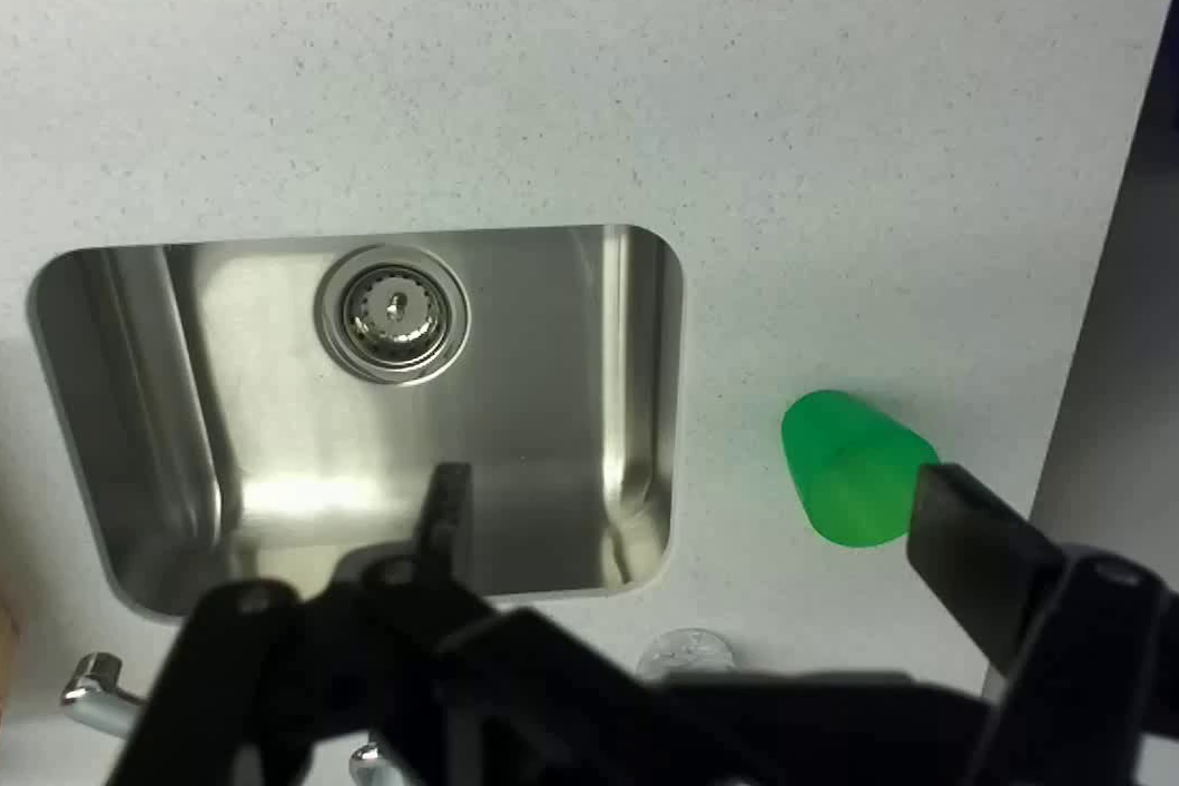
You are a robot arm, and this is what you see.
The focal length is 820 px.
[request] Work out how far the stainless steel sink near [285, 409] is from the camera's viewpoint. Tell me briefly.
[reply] Close to 0.671 m.
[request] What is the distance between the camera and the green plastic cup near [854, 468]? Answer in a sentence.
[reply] It's about 0.441 m away.
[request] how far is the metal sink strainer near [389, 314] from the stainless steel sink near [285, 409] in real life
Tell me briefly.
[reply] Estimated: 0.116 m.
